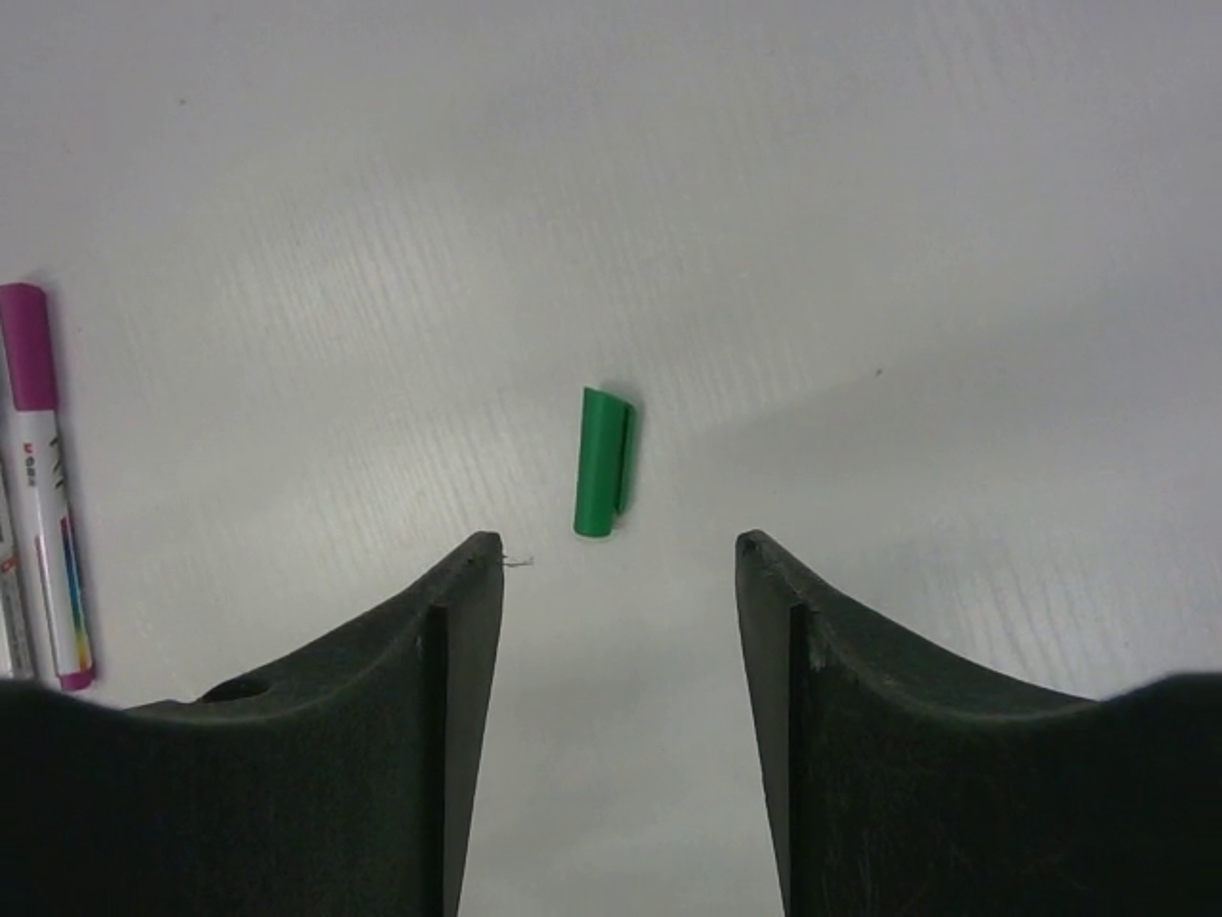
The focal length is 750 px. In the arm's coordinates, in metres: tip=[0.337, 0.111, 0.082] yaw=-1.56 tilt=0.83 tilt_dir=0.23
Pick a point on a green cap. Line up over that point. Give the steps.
Green cap: at (600, 463)
Spot straight below the gripper: (676, 503)
Error right in the picture ≈ -0.020 m
Error up in the picture ≈ 0.012 m
Picture right, in the arm's axes = (cos(yaw), sin(yaw)) = (cos(-1.56), sin(-1.56)) = (0.011, -1.000)
Picture up, in the arm's axes = (-sin(yaw), cos(yaw)) = (1.000, 0.011)
Move = error right * picture right + error up * picture up = -0.020 * (0.011, -1.000) + 0.012 * (1.000, 0.011) = (0.012, 0.020) m
Target = tip + move = (0.337, 0.111) + (0.012, 0.020) = (0.349, 0.131) m
Distance to move = sqrt(0.012^2 + 0.020^2) = 0.023 m
Lined up already (within 0.02 m)? 0.023 >= 0.02, so no
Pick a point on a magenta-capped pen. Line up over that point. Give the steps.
Magenta-capped pen: at (41, 478)
Spot straight below the gripper: (676, 503)
Error right in the picture ≈ -0.217 m
Error up in the picture ≈ 0.005 m
Picture right, in the arm's axes = (cos(yaw), sin(yaw)) = (cos(-1.56), sin(-1.56)) = (0.011, -1.000)
Picture up, in the arm's axes = (-sin(yaw), cos(yaw)) = (1.000, 0.011)
Move = error right * picture right + error up * picture up = -0.217 * (0.011, -1.000) + 0.005 * (1.000, 0.011) = (0.003, 0.217) m
Target = tip + move = (0.337, 0.111) + (0.003, 0.217) = (0.340, 0.328) m
Distance to move = sqrt(0.003^2 + 0.217^2) = 0.217 m
Lined up already (within 0.02 m)? 0.217 >= 0.02, so no
